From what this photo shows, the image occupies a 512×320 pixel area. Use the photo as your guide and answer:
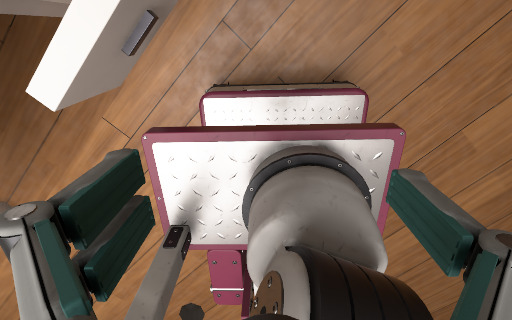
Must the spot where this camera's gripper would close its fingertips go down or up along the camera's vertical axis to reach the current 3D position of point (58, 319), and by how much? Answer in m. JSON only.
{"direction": "down", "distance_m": 0.017}

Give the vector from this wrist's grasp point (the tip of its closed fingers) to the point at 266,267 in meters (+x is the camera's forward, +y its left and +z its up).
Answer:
(0.124, -0.005, -0.092)

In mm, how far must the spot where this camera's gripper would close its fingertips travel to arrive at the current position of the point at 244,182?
245

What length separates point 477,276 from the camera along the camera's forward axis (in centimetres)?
6.9

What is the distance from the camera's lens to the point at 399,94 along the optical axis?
1.026 metres

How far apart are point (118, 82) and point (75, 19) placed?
0.214 meters

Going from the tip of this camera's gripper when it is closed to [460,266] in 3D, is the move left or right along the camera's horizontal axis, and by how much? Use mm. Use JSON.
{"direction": "right", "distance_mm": 63}

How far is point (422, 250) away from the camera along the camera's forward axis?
1.381m

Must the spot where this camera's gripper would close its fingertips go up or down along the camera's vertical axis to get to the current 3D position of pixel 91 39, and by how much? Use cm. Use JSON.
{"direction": "up", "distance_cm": 17.2}

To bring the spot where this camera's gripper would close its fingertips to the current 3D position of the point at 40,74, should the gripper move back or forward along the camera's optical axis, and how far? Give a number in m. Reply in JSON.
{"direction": "forward", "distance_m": 0.235}

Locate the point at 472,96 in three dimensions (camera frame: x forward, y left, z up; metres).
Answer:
(1.019, -0.843, 0.247)

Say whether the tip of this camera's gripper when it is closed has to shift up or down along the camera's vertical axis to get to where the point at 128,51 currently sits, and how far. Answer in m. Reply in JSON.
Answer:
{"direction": "up", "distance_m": 0.193}

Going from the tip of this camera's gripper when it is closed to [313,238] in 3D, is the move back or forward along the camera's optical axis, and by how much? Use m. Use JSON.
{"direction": "forward", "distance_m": 0.110}

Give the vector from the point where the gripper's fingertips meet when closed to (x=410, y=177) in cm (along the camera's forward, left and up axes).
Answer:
(-1.6, -6.3, 0.6)

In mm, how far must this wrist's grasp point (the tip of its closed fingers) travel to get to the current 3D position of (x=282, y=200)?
135

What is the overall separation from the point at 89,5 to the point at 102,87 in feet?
0.608

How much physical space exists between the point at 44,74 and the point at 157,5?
19.9cm

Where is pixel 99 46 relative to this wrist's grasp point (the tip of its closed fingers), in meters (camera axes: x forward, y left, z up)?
(0.231, 0.223, 0.171)

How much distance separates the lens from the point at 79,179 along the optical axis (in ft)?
0.320

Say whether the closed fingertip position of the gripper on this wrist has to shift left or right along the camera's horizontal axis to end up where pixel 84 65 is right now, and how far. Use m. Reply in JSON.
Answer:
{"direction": "left", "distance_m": 0.245}
